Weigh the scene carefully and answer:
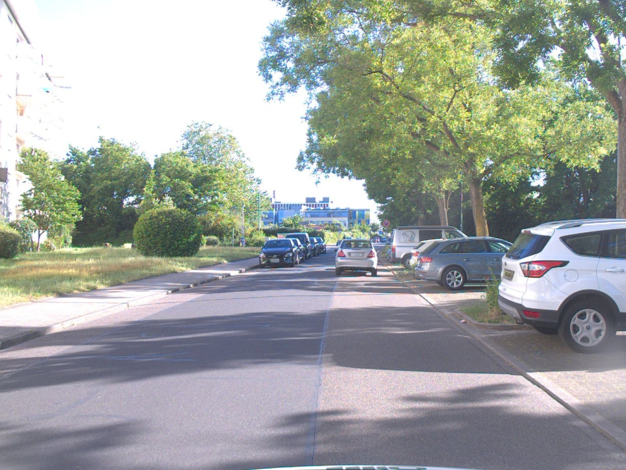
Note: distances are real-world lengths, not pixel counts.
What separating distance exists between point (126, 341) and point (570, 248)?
6.34m

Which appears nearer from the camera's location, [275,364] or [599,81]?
[275,364]

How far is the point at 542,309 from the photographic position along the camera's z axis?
8.37m

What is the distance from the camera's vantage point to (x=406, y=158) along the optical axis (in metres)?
25.5

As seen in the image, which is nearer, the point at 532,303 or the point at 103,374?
the point at 103,374

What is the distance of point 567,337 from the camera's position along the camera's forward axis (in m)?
8.24

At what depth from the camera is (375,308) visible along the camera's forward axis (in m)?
13.3

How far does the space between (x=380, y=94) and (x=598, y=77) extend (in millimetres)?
11553

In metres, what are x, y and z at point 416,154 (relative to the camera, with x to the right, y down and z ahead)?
(4.21, -3.13, 25.55)

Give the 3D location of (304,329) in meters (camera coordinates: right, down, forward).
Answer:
(-0.14, 1.43, 10.13)

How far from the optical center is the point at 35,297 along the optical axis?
14.6 metres

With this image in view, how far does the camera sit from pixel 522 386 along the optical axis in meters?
6.53

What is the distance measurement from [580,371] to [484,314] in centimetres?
417

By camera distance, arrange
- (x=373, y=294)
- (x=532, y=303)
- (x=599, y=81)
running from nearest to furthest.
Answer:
(x=532, y=303) < (x=599, y=81) < (x=373, y=294)

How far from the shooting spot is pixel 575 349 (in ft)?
27.4

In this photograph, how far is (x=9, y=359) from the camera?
816 centimetres

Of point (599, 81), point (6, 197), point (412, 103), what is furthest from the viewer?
point (6, 197)

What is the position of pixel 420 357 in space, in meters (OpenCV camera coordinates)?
(1.34, 1.47, 7.88)

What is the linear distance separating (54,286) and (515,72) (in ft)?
39.8

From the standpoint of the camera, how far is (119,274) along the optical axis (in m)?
21.0

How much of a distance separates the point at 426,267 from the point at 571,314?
1032 centimetres

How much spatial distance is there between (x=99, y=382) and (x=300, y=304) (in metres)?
7.52

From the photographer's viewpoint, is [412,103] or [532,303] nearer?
[532,303]
